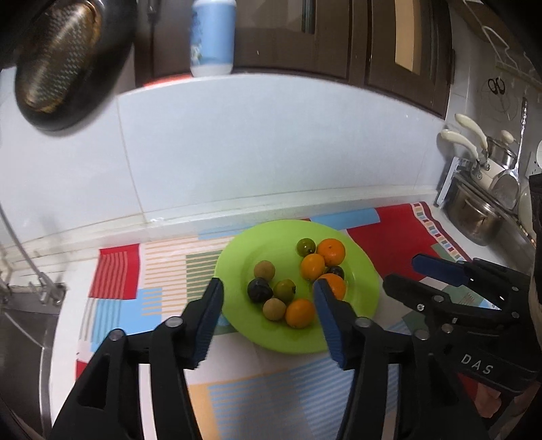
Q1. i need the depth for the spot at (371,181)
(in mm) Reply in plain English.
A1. Relative to the camera, the spot at (371,181) sits at a depth of 376 mm.

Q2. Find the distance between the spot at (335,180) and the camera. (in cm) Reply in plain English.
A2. The estimated depth of the spot at (335,180) from the camera is 35.2 cm.

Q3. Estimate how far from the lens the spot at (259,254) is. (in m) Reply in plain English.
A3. The camera is separated from the spot at (259,254) by 0.299 m.

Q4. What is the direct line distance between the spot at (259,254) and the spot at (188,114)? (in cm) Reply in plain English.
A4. The actual distance between the spot at (259,254) and the spot at (188,114) is close to 21.7 cm.

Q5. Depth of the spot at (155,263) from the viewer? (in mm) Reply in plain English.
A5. The camera sees the spot at (155,263) at a depth of 280 mm.

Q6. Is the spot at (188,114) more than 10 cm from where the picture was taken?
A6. Yes

